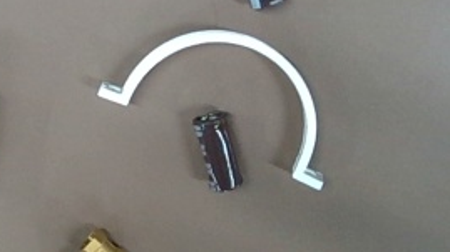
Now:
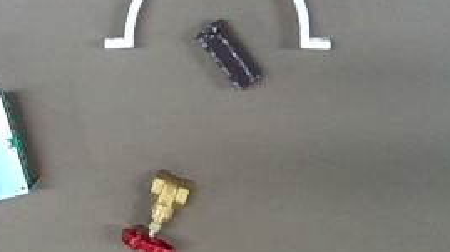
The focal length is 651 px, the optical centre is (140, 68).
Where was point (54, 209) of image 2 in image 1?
out of view
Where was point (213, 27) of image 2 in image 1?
[215, 117]
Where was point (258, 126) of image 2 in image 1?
[216, 227]
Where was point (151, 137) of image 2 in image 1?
[106, 195]
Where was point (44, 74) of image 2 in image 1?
[24, 89]
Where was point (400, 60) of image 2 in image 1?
[381, 223]
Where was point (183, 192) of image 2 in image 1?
out of view
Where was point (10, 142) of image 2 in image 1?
out of view
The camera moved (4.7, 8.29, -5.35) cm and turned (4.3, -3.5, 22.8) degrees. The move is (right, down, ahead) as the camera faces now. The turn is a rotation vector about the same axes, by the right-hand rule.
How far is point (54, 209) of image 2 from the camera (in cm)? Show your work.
In image 1: out of view, so can't triangulate
Estimated depth ≈ 62.5 cm
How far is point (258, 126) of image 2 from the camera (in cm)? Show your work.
In image 1: (216, 227)
Lens distortion: small
Without the rotation = (216, 227) rotated by (-4.3, 3.5, -22.8) degrees = (325, 229)
Parallax in y = 229 − 126 = 103 px
Pixels from centre = 229 − 68 = 161 px
Depth = (focal length × move down − pixels from centre × move ahead) / parallax = (651 × 8.29 − 161 × (-5.35)) / 103 = (5396.79 − (-861.35)) / 103 = 6258.14 / 103 = 60.8 cm
